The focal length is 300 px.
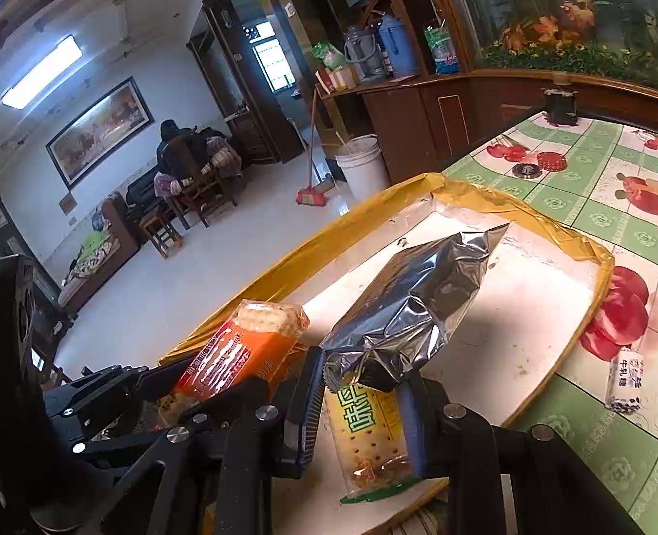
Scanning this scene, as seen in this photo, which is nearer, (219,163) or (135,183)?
(219,163)

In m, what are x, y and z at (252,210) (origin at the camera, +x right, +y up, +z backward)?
(-0.726, 0.534, -2.753)

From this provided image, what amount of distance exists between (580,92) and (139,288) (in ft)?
11.798

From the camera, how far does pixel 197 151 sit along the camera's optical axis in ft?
8.954

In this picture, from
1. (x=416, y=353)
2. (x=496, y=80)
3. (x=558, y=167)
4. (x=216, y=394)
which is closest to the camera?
(x=416, y=353)

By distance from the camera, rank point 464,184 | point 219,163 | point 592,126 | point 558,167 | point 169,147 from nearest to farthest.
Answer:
point 464,184 → point 558,167 → point 592,126 → point 169,147 → point 219,163

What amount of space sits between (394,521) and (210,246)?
8.887ft

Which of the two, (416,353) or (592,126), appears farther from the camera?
(592,126)

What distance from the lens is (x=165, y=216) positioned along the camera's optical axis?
121.06 inches

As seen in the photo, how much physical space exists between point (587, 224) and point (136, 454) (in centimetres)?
34.0

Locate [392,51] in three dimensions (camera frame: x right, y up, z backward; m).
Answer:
(0.291, 1.109, -1.221)

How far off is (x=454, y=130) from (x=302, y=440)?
1.479m

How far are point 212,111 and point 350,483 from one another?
521.1 cm

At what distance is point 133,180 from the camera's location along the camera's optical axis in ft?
12.746

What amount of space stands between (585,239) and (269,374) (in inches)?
8.35

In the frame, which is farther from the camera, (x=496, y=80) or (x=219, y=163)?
(x=219, y=163)

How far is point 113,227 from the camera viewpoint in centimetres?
352.8

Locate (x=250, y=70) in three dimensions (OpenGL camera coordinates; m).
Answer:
(-0.997, 2.362, -2.982)

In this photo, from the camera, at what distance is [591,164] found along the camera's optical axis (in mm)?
243

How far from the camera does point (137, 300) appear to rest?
97.85 inches

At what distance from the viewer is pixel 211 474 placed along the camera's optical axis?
6.6 centimetres

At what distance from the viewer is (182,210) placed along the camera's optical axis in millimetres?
3259

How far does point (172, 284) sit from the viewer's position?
2.351 metres
